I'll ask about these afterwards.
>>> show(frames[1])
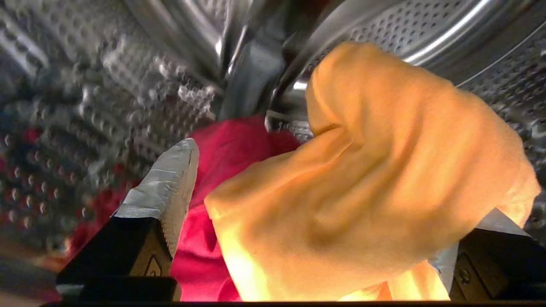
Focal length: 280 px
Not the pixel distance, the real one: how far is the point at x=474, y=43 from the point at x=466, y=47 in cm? 1.0
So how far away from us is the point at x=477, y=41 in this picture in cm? 35.8
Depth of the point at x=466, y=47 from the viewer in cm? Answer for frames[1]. 36.9
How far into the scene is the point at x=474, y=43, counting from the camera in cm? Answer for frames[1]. 36.2
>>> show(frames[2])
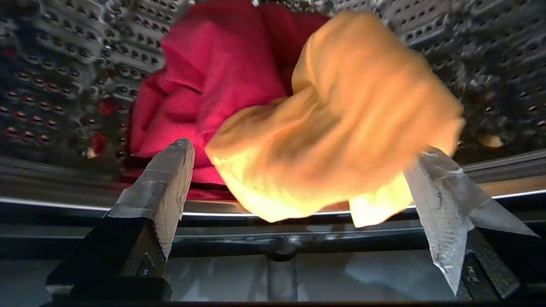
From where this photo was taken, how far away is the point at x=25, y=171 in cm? 18.3
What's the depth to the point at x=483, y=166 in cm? 22.1
